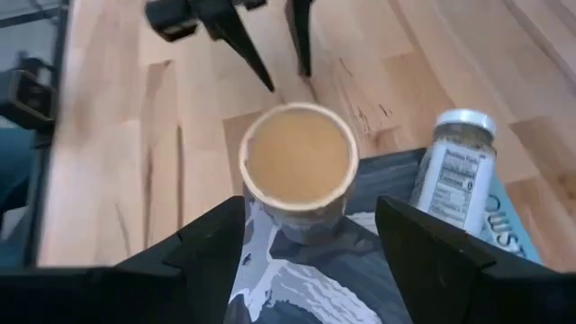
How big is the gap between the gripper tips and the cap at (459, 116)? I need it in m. 0.178 meters
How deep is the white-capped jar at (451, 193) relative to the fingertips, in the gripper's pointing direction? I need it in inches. 3.3 inches
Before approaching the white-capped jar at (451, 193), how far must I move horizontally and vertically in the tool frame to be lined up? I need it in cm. 10.4 centimeters right, 3.5 centimeters down
